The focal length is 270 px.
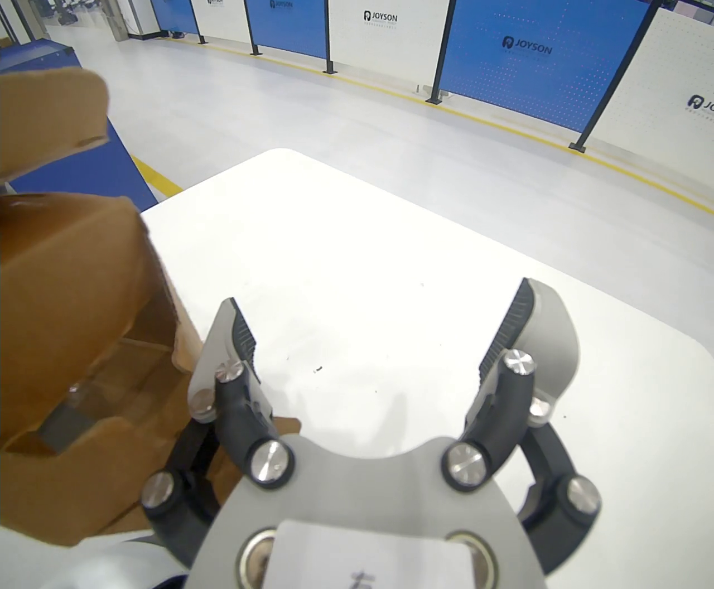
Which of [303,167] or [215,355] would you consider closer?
[215,355]

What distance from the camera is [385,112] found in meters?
2.602

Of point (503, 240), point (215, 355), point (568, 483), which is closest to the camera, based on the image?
point (568, 483)

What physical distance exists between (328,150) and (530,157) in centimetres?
165.3

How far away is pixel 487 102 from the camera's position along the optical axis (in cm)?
258.0

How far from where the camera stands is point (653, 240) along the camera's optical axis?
162.4 centimetres

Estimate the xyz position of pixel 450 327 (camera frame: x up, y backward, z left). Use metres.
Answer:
(-0.071, -0.391, -0.128)

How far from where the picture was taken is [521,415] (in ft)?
0.210

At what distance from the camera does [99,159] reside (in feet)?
3.062

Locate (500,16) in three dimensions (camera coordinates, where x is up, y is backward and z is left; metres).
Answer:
(2.150, -2.070, -1.120)

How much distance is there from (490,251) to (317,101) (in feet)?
9.511

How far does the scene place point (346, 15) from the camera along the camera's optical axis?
112.17 inches

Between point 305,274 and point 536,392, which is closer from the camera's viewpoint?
point 536,392

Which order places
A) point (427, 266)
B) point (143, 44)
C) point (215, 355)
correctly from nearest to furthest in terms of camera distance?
point (215, 355) → point (427, 266) → point (143, 44)

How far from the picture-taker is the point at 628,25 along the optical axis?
162.2cm

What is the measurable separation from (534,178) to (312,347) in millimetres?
2289

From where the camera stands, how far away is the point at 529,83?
2.257 meters

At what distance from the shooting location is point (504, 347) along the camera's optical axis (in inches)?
3.28

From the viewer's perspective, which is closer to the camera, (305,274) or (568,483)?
(568,483)

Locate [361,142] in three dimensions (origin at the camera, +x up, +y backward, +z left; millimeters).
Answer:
(1123, -2196, 12)

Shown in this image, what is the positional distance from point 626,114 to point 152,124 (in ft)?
12.828

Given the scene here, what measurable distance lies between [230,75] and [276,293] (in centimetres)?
393.5

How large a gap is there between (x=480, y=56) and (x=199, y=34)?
439.6 centimetres
